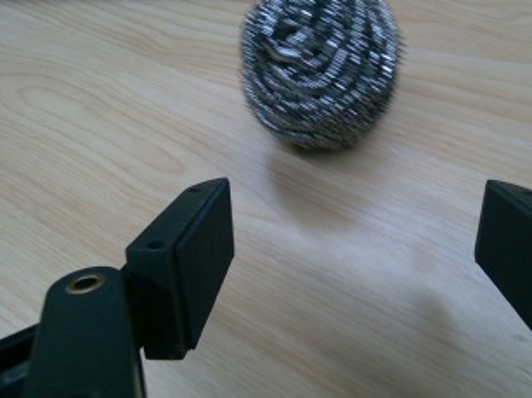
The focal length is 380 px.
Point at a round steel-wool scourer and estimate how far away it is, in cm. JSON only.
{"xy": [319, 30], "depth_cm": 12.0}
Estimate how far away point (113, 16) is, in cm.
21.2
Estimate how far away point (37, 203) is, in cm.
15.0
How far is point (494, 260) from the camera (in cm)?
9.1
